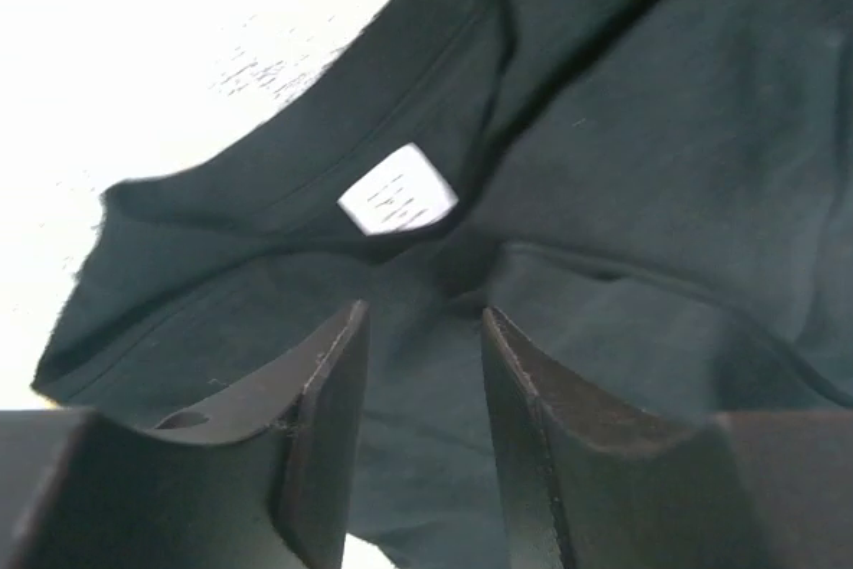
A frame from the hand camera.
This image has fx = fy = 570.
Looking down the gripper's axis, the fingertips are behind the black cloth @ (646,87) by 7.8 centimetres.
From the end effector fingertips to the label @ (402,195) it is 5.5 centimetres.
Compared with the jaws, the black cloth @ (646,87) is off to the right.
